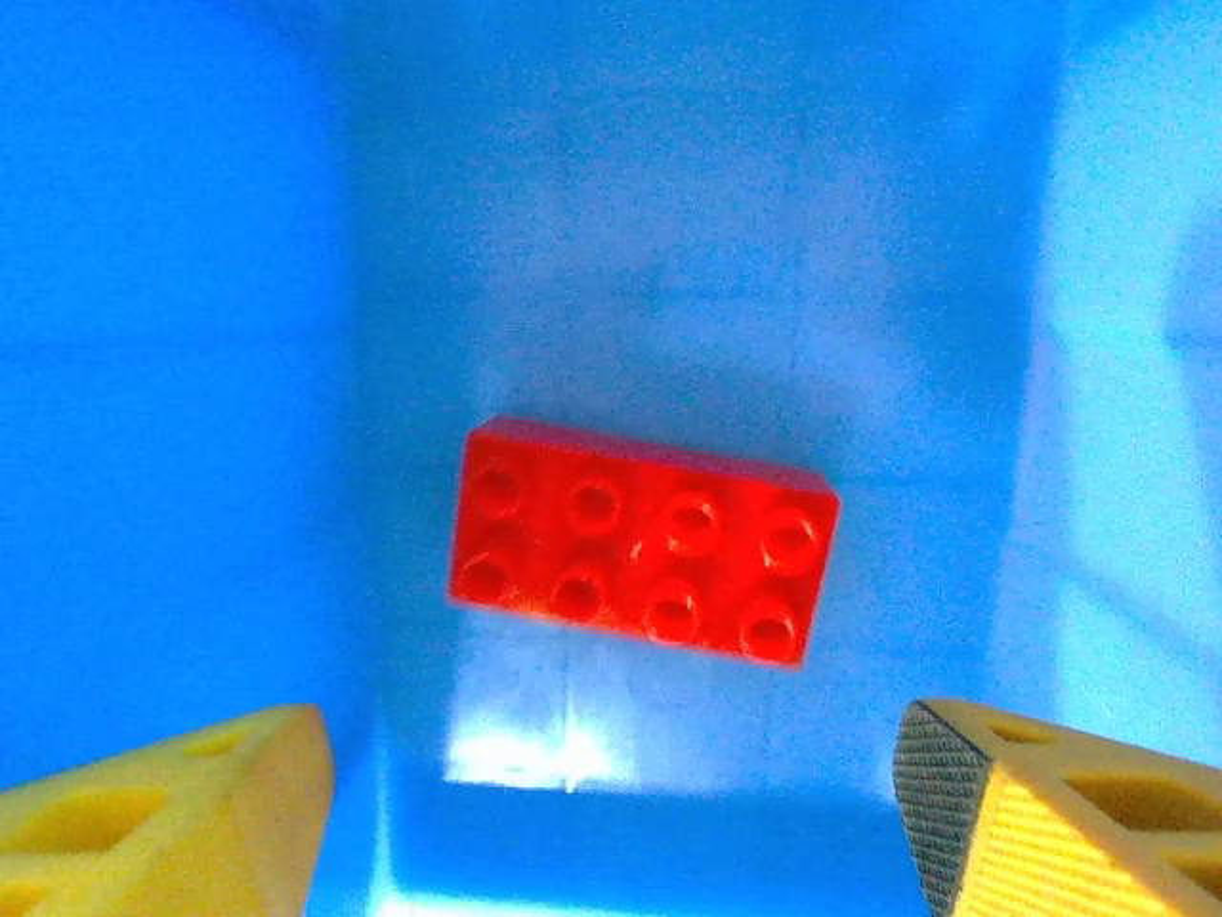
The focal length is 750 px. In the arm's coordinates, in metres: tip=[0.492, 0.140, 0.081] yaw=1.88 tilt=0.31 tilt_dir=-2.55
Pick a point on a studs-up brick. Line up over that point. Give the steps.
Studs-up brick: at (638, 539)
Spot straight below the gripper: (631, 633)
Error right in the image ≈ 0.001 m
Error up in the image ≈ 0.016 m
Image right, in the arm's axes = (cos(yaw), sin(yaw)) = (cos(1.88), sin(1.88)) = (-0.304, 0.953)
Image up, in the arm's axes = (-sin(yaw), cos(yaw)) = (-0.953, -0.304)
Move = error right * image right + error up * image up = 0.001 * (-0.304, 0.953) + 0.016 * (-0.953, -0.304) = (-0.016, -0.004) m
Goal = tip + move = (0.492, 0.140) + (-0.016, -0.004) = (0.476, 0.136) m
Length of the move = sqrt((-0.016)^2 + (-0.004)^2) = 0.016 m
Lined up already (within 0.02 m)? 0.016 < 0.02, so yes
